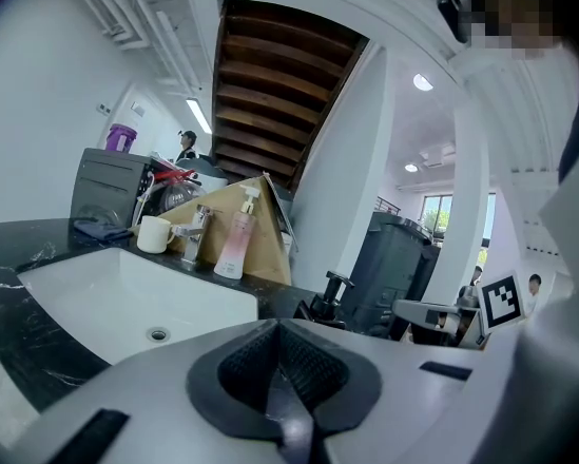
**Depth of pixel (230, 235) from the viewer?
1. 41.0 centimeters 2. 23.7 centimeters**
1. 41.0 centimeters

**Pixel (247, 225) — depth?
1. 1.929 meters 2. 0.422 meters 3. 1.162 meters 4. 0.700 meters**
2. 0.422 meters

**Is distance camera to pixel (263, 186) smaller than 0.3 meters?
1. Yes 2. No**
2. No

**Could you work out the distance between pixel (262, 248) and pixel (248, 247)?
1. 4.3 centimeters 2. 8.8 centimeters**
1. 4.3 centimeters

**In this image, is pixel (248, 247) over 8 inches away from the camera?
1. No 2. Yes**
2. Yes

